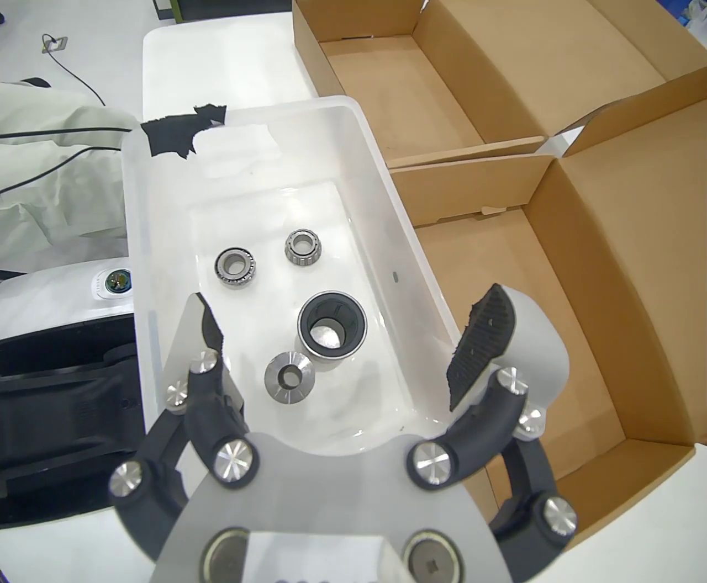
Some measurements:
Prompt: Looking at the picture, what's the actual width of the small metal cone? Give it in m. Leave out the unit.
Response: 0.037

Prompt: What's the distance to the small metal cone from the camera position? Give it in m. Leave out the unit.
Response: 0.197

